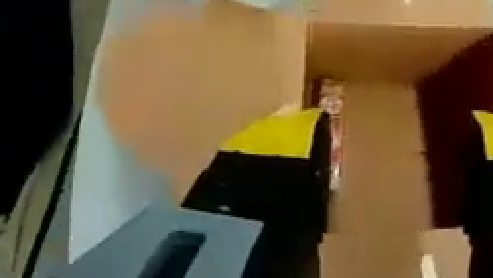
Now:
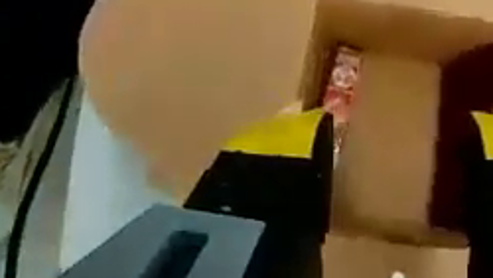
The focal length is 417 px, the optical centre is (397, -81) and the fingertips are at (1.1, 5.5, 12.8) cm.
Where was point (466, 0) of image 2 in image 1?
[434, 15]
